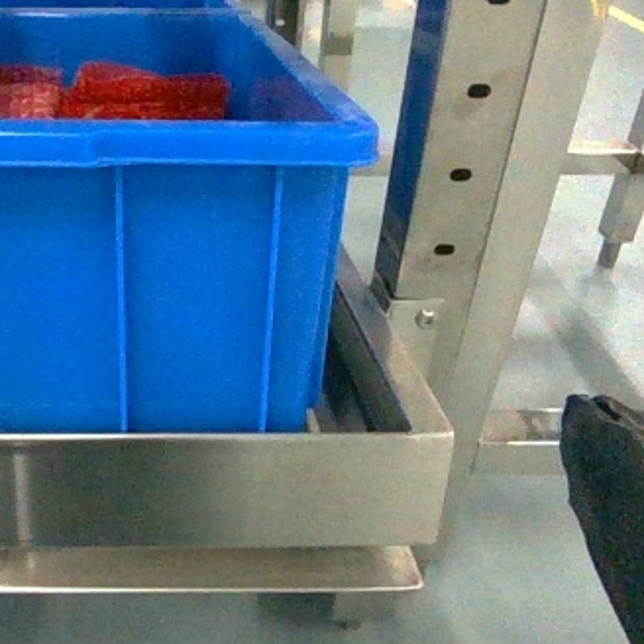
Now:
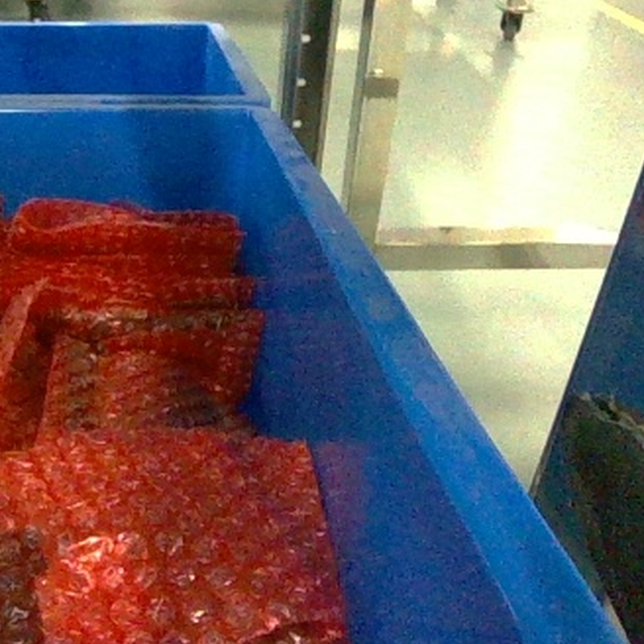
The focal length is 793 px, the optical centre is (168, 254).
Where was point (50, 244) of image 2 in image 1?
[99, 95]
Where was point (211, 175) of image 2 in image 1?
[207, 62]
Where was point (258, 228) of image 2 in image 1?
[238, 80]
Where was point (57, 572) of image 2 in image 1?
hidden
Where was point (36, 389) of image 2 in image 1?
hidden
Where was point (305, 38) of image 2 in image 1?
out of view
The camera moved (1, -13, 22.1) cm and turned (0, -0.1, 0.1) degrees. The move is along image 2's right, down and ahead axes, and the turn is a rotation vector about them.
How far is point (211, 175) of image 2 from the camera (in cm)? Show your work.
Same point in image 1: (207, 62)
Lens distortion: small
With the camera's turn undone = (207, 62) rotated by (0, 0.1, -0.1) degrees = (208, 62)
Shift in y = 62 - 175 = -113 px
Pixels from centre = 62 - 254 = -192 px
Depth = (focal length * move down - pixels from centre * move ahead) / shift = (793 * (-13) - (-192) * 22.1) / (-113) = (-10309 - (-4243.2)) / (-113) = -6065.8 / (-113) = 53.7 cm
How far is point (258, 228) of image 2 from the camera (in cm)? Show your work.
Same point in image 1: (238, 80)
Lens distortion: small
With the camera's turn undone = (238, 80) rotated by (0, 0.1, -0.1) degrees = (239, 80)
Shift in y = 80 - 228 = -148 px
Pixels from centre = 80 - 254 = -174 px
Depth = (focal length * move down - pixels from centre * move ahead) / shift = (793 * (-13) - (-174) * 22.1) / (-148) = (-10309 - (-3845.4)) / (-148) = -6463.6 / (-148) = 43.7 cm
